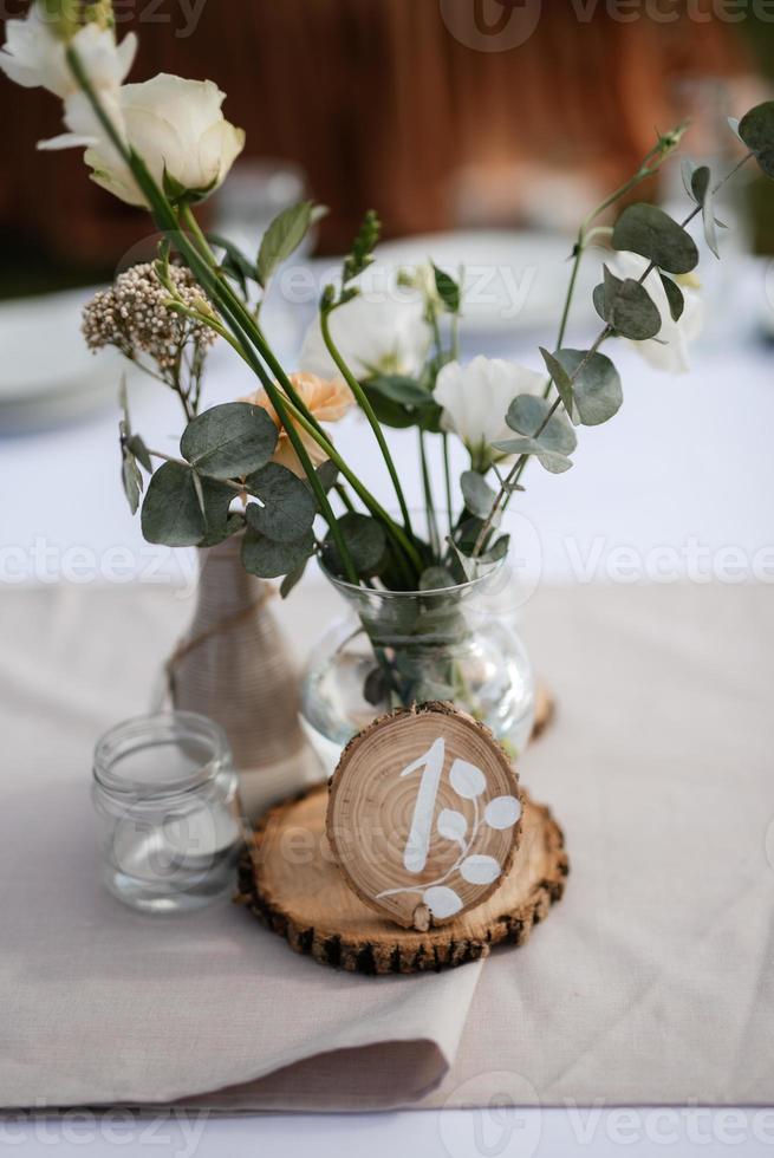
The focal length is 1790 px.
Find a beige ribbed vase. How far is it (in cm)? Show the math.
Position in the image: (242, 678)
Opposite edges: (209, 548), (273, 801)
Apparent span = sqrt((273 - 209)^2 + (801 - 548)^2) = 261 px
Physical span ≈ 14.0 cm
Distance from the camera = focal length * physical span / apparent span = 1790 * 14.0 / 261 = 96.0 cm
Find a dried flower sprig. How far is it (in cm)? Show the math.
Position in the image: (155, 326)
Opposite edges: (112, 284), (202, 375)
Apparent span = sqrt((202 - 112)^2 + (375 - 284)^2) = 128 px
Physical span ≈ 5.9 cm
Distance from the camera = focal length * physical span / apparent span = 1790 * 5.9 / 128 = 82.5 cm
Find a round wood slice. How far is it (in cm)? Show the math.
Position in the image: (355, 926)
Opposite edges: (241, 889), (555, 900)
Apparent span = sqrt((555 - 241)^2 + (900 - 889)^2) = 314 px
Physical span ≈ 15.7 cm
Distance from the camera = focal length * physical span / apparent span = 1790 * 15.7 / 314 = 89.5 cm
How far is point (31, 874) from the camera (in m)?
0.936
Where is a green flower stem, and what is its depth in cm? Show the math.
Position in the image: (218, 297)
Opposite edges: (71, 46), (355, 580)
Apparent span = sqrt((355 - 71)^2 + (580 - 46)^2) = 605 px
Physical span ≈ 25.1 cm
Distance from the camera = focal length * physical span / apparent span = 1790 * 25.1 / 605 = 74.3 cm
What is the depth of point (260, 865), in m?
0.912
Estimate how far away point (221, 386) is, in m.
1.415
